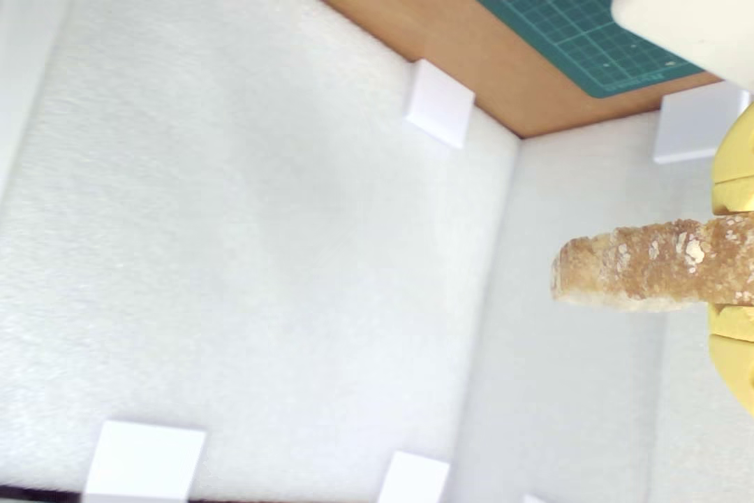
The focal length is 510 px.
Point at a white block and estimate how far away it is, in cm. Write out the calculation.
Position in the image: (442, 98)
Opposite edges: (423, 129), (454, 79)
Apparent size = sqrt((454 - 423)**2 + (129 - 79)**2) = 59 px
Physical size ~ 6.7 cm
Depth = focal length * physical size / apparent size = 510 * 6.7 / 59 = 57.9 cm
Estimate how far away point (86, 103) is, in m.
0.368
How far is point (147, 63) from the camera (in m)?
0.392
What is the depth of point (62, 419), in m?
0.364
